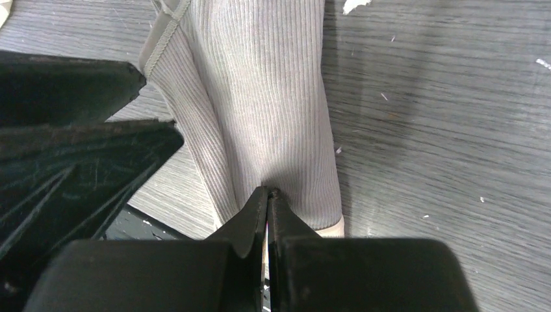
The spot at pixel (x=20, y=49) sits 10 in from the camera.
The spot at pixel (x=338, y=225) sits 6 in from the camera.
From the look of it, the spot at pixel (x=128, y=190) is 4 in from the camera.
